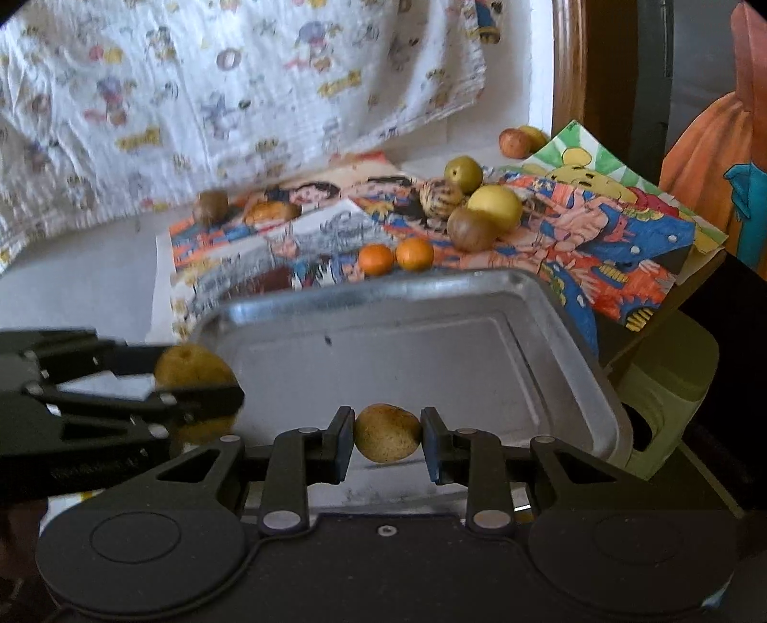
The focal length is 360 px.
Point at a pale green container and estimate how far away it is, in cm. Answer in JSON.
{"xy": [671, 398], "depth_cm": 51.6}
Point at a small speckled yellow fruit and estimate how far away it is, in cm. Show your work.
Pixel: (387, 427)
Edges: (388, 404), (388, 464)
Size in the image = 464 − 404 = 60 px
Real size ≈ 2.2 cm
Depth = focal length × real size ÷ size in the image = 360 × 2.2 ÷ 60 = 13.2 cm
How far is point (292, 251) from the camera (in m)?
0.383
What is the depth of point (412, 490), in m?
0.182
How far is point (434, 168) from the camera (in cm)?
57.6
